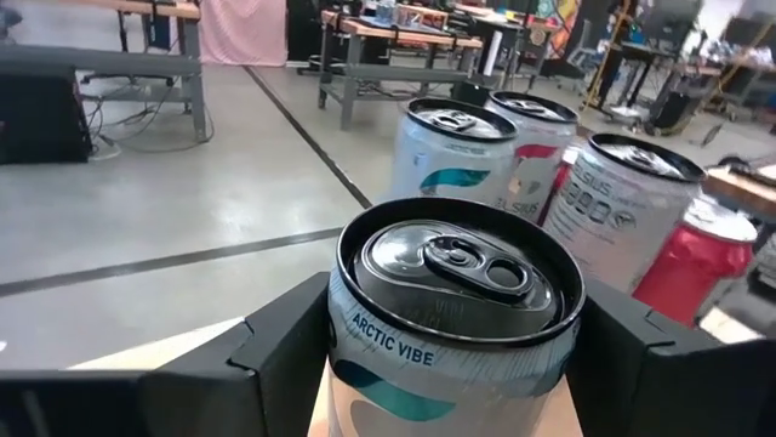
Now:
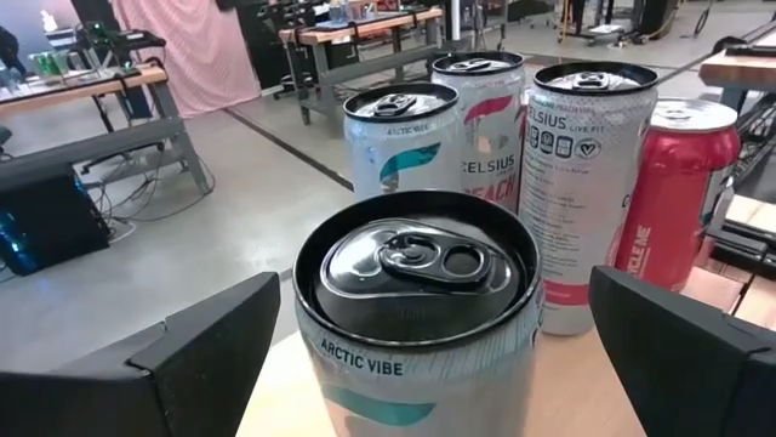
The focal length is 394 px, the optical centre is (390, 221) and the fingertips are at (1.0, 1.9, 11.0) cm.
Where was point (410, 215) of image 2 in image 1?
[457, 223]
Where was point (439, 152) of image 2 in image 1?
[485, 179]
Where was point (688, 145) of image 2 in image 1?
[704, 246]
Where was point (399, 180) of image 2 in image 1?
[436, 193]
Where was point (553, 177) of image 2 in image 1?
[577, 237]
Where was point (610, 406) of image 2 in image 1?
out of view
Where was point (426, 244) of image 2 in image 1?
[470, 251]
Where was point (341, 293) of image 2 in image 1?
[380, 275]
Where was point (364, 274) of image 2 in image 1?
[406, 264]
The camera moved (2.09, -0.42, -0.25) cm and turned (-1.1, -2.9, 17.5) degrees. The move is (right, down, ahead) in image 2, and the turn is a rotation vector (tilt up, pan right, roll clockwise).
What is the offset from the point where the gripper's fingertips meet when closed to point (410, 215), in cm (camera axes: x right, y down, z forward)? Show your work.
In image 1: (457, 223)
Lens distortion: small
With the camera's turn undone = (457, 223) rotated by (1.1, 2.9, -17.5) degrees = (474, 192)
Shift in x = 474 - 410 = 64 px
Pixels from centre = 474 - 390 = 84 px
Depth = (focal length * move right - pixels from centre * move ahead) / shift = (394 * 2.09 - 84 * (-0.25)) / 64 = (823.46 - (-21)) / 64 = 844.46 / 64 = 13.2 cm
Right of the camera = (x - centre x) * depth / focal length = (410 - 390) * 13.2 / 394 = 0.7 cm
Down from the camera = (y - centre y) * depth / focal length = (215 - 221) * 13.2 / 394 = -0.2 cm
Offset = (right, down, depth) - fingertips = (0.7, -0.2, 13.2) - (1.0, 1.9, 11.0) = (-0.3, -2.1, 2.2) cm
Is that point where the fingertips would close? no
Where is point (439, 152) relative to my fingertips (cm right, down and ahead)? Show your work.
In image 1: (485, 179)
Lens distortion: small
With the camera's turn undone = (485, 179) rotated by (1.1, 2.9, -17.5) degrees = (488, 141)
Shift in x = 488 - 439 = 49 px
Pixels from centre = 488 - 390 = 98 px
Depth = (focal length * move right - pixels from centre * move ahead) / shift = (394 * 2.09 - 98 * (-0.25)) / 49 = (823.46 - (-24.5)) / 49 = 847.96 / 49 = 17.3 cm
Right of the camera = (x - centre x) * depth / focal length = (439 - 390) * 17.3 / 394 = 2.2 cm
Down from the camera = (y - centre y) * depth / focal length = (152 - 221) * 17.3 / 394 = -3.0 cm
Offset = (right, down, depth) - fingertips = (2.2, -3.0, 17.3) - (1.0, 1.9, 11.0) = (1.2, -4.9, 6.3) cm
Is that point where the fingertips would close? no
